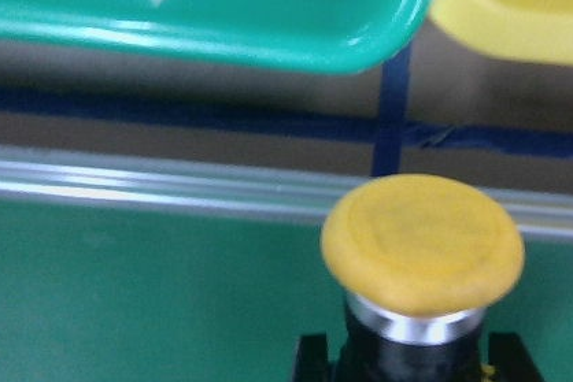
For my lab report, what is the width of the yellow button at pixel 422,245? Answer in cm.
Roughly 4.1 centimetres.
